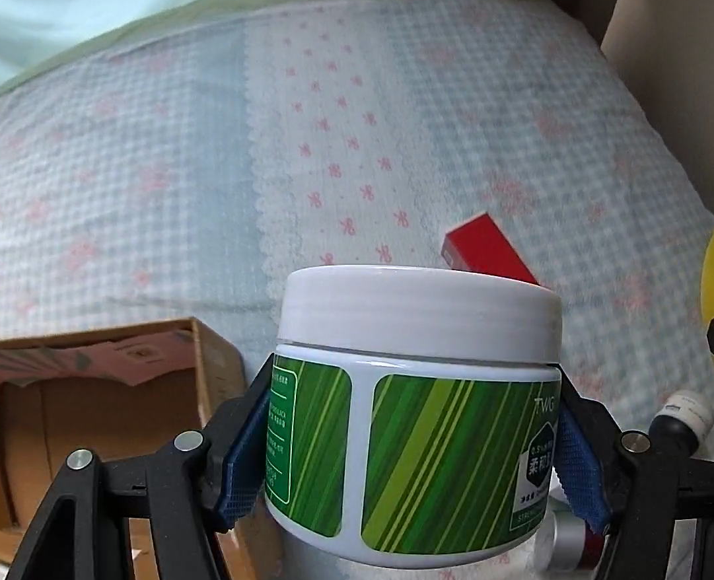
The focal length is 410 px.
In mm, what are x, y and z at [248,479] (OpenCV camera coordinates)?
(-25, 42, 81)

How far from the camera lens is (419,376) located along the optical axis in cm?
6.5

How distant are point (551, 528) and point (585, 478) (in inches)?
9.14

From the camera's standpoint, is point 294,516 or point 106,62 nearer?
point 294,516

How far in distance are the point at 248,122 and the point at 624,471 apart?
0.42m

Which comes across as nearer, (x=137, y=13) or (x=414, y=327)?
(x=414, y=327)

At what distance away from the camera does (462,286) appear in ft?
0.23

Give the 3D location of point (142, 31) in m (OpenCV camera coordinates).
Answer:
(-0.339, -0.370, 0.456)

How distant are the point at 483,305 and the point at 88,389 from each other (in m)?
0.36

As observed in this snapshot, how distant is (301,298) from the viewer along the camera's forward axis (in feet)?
0.26

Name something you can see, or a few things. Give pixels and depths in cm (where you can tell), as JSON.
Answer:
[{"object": "pale checked cover", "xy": [150, 170], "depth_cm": 36.9}, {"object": "small dark jar", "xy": [681, 415], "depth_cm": 24.1}, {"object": "red box", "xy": [487, 256], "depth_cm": 29.9}, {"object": "white lid", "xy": [420, 313], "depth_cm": 6.9}, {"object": "open cardboard box", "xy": [64, 421]}]

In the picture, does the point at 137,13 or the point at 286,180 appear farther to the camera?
the point at 137,13

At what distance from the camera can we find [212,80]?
1.345 ft

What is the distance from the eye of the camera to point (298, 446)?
7.3 centimetres

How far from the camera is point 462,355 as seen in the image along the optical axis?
67 mm

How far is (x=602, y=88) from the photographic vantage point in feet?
1.35

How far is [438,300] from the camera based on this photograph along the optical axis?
6.9 centimetres

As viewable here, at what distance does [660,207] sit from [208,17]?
0.64 meters
